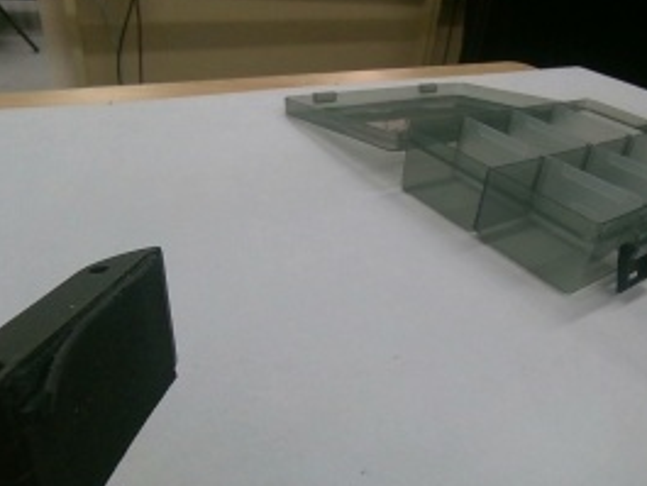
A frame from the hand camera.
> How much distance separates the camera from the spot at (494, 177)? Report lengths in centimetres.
The distance from the camera to the spot at (494, 177) is 25.9cm.
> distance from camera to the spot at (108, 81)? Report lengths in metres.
The z-distance from the camera to the spot at (108, 81) is 1.533m.
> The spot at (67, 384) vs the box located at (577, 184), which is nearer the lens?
From the camera's viewpoint, the closer of the spot at (67, 384) and the box located at (577, 184) is the spot at (67, 384).
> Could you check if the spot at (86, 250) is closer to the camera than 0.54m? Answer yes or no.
Yes.
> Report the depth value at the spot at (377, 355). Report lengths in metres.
The spot at (377, 355) has a depth from the camera of 0.204m.
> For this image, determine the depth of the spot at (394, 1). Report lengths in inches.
The camera is separated from the spot at (394, 1) by 71.4in.
